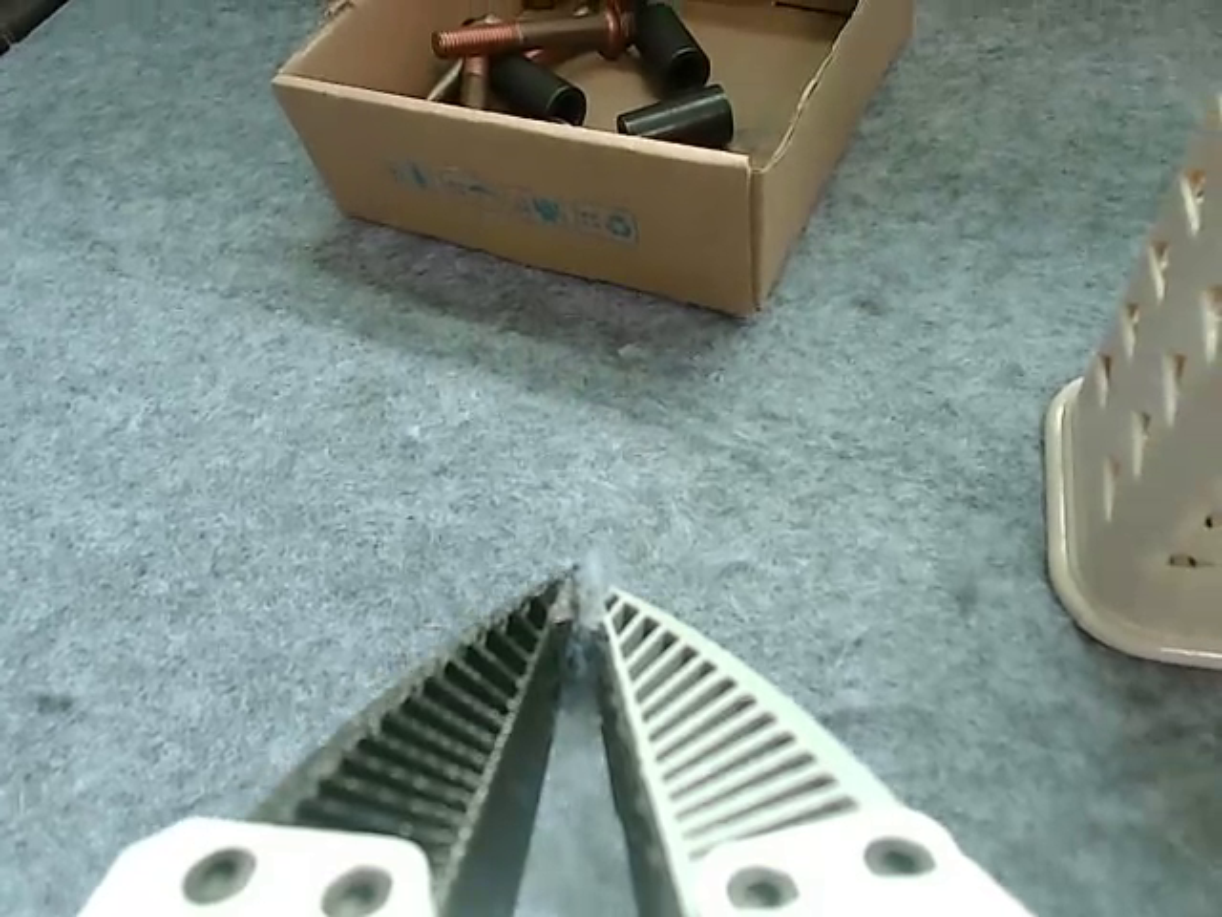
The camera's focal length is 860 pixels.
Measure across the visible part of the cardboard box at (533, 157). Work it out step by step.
Physical size: about 16.1 cm
Endpoints: (312, 157), (837, 157)
Size in the image = 837 - 312 = 525 px
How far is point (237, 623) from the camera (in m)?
0.211
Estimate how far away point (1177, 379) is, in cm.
14.1
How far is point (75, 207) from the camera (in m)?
0.320
